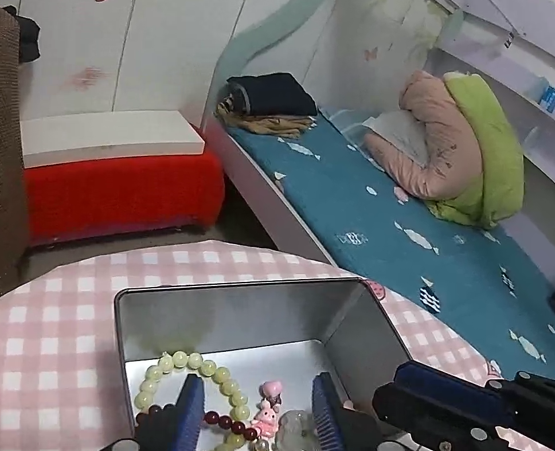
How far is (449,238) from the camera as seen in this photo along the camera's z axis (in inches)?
46.86

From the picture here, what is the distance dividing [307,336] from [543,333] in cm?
120.7

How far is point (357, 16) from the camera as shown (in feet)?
4.72

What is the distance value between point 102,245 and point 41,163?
1.287ft

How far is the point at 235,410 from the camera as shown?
183mm

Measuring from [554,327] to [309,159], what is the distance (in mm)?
1139

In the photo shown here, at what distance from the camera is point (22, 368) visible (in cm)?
15.8

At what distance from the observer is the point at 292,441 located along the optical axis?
0.578ft

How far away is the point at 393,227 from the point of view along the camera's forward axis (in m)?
1.08

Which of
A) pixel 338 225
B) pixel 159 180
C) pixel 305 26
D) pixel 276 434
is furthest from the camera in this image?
pixel 305 26

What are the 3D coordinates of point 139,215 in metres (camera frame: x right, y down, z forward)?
(-0.474, -0.046, 1.171)

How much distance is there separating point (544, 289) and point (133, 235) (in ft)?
5.73

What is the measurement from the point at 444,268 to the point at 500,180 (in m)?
0.54

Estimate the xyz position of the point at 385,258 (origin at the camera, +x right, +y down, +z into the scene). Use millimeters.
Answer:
(289, 82, 920)

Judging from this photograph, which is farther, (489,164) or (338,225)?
(489,164)

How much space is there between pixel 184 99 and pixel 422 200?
1.04 meters

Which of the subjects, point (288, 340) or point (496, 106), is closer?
point (288, 340)

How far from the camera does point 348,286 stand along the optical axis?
0.21 metres

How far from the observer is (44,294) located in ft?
0.67

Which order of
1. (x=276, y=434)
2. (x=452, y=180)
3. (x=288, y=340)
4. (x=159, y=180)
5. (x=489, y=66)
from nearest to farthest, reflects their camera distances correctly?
(x=276, y=434)
(x=288, y=340)
(x=159, y=180)
(x=452, y=180)
(x=489, y=66)

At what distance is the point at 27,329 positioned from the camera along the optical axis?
0.18 metres

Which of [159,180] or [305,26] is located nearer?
[159,180]

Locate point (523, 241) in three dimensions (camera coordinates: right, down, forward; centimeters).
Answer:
(122.2, 1.7, 146.3)
